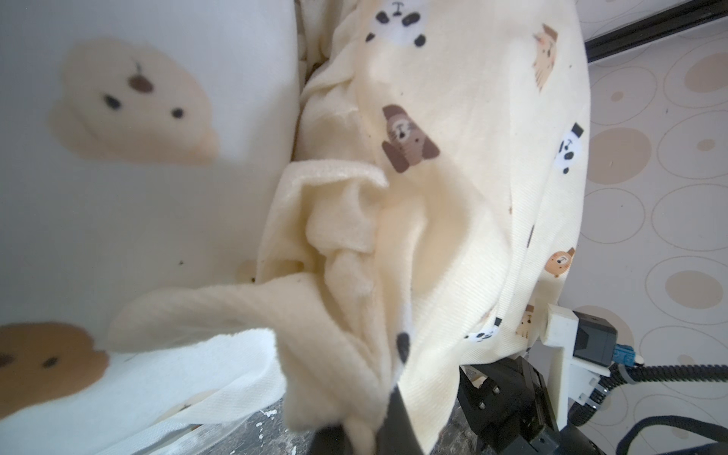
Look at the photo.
From where the camera stands, is the surface at (x=256, y=22) or the surface at (x=592, y=239) closer? Tell me briefly.
=> Should be the surface at (x=256, y=22).
Need depth of the surface at (x=154, y=138) from the camera. Answer in a sentence.
=> It's 81 mm away.
In this picture, how far from the camera is the surface at (x=525, y=38)? Answer in a sentence.
=> Its depth is about 138 mm.
Taking depth into account, what's the distance between the surface at (x=525, y=38) and the surface at (x=154, y=138)? Answer in a sentence.
=> It comes to 179 mm.
